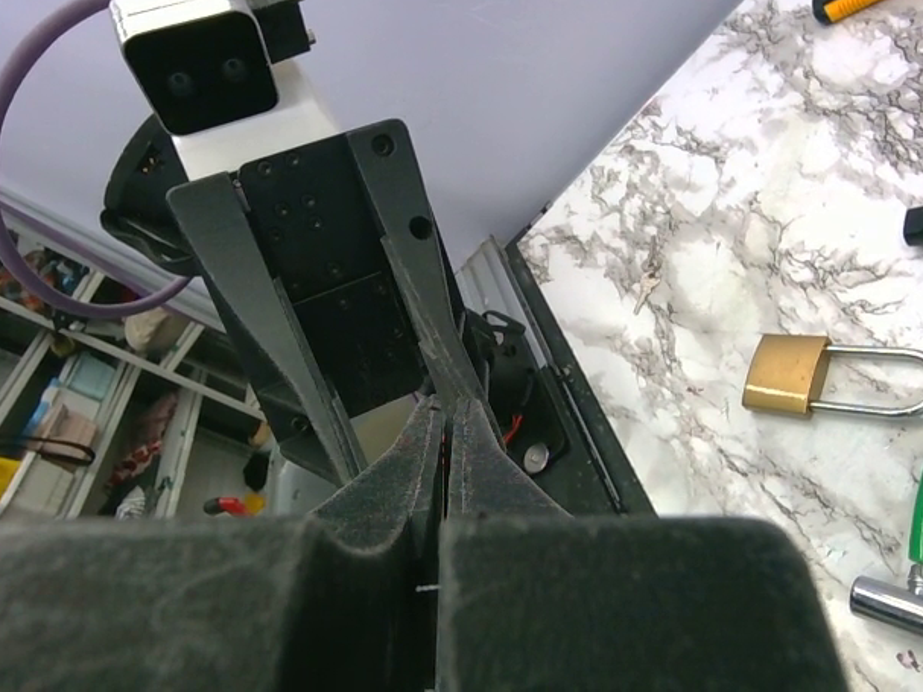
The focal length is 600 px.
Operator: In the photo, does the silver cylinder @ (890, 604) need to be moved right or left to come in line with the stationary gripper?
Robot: Left.
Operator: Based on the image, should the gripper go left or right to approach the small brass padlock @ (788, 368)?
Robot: Right.
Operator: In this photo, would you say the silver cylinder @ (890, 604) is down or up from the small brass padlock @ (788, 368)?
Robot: Down.
